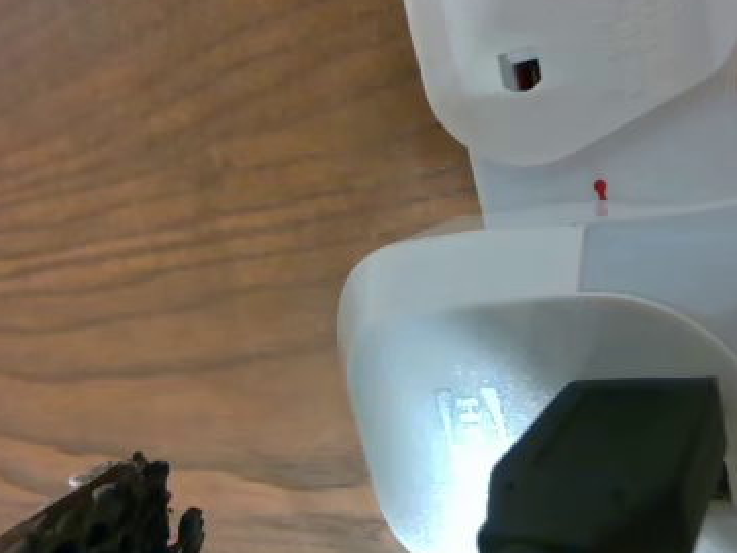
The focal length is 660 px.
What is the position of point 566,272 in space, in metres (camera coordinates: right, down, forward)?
(0.022, 0.000, 0.072)

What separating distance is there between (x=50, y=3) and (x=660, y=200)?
171 mm

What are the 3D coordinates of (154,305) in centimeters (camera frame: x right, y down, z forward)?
(-6.0, 0.8, 20.0)

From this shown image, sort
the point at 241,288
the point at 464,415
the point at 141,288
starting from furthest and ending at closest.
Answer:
1. the point at 141,288
2. the point at 241,288
3. the point at 464,415

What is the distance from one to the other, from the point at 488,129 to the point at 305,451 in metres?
0.115

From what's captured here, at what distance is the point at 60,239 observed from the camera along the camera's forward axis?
0.214 m

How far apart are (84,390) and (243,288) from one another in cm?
8.3

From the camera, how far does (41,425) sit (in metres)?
0.248

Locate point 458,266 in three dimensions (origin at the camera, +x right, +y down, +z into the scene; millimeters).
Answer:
(11, -1, 81)

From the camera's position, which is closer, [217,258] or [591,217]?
[591,217]

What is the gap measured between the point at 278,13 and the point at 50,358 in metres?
0.145

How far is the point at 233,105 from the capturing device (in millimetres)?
165

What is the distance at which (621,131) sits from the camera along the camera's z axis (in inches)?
3.55

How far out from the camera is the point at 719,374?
0.063m

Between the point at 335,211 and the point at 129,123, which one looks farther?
the point at 129,123

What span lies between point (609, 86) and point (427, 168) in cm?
5.7

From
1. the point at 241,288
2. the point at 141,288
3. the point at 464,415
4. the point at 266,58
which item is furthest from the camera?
the point at 141,288

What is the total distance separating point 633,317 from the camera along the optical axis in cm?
6.6

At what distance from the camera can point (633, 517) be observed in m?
0.046

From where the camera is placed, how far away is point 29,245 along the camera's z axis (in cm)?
22.3

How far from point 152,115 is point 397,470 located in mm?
125

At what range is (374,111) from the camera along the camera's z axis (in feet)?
0.475

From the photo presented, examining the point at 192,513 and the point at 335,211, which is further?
the point at 192,513
